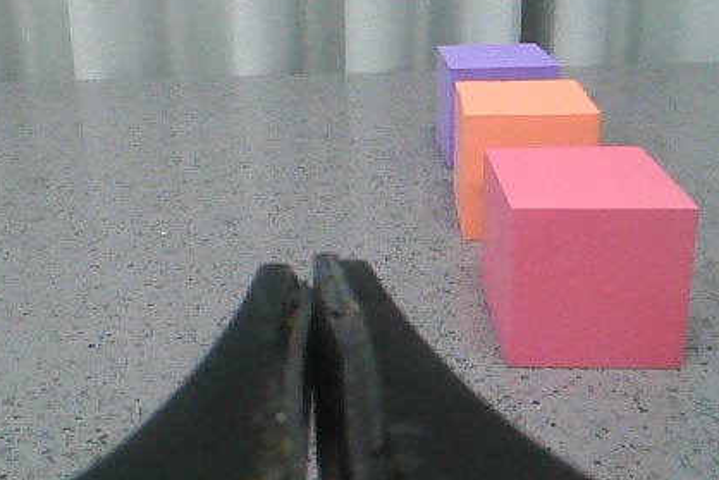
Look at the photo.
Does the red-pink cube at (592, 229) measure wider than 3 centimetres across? yep
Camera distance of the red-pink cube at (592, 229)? approx. 27.9 centimetres
